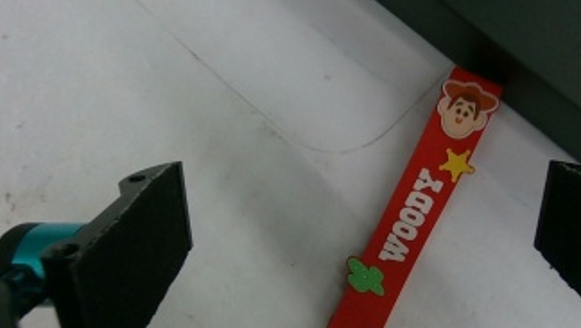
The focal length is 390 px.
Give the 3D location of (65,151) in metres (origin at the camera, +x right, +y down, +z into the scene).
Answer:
(-0.083, -0.005, 0.150)

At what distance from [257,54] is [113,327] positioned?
9.9 centimetres

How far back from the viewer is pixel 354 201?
13.2 centimetres

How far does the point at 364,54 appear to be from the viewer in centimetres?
13.4

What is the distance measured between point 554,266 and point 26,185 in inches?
6.84

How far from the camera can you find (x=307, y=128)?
13.5cm

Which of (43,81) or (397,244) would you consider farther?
(43,81)

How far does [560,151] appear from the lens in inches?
4.84

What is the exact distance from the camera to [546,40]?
12.2cm

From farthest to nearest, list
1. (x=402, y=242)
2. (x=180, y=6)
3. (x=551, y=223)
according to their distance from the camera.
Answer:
(x=180, y=6) > (x=402, y=242) > (x=551, y=223)

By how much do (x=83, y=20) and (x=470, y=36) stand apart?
0.14 meters

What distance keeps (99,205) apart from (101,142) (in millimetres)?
23

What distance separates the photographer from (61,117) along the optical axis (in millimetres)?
151

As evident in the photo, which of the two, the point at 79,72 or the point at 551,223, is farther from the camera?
the point at 79,72

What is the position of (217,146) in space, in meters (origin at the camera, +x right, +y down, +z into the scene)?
(-0.025, -0.006, 0.139)

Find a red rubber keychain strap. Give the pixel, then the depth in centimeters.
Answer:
[416,217], 12.2 centimeters

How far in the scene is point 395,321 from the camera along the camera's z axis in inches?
5.12

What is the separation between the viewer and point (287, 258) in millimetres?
133
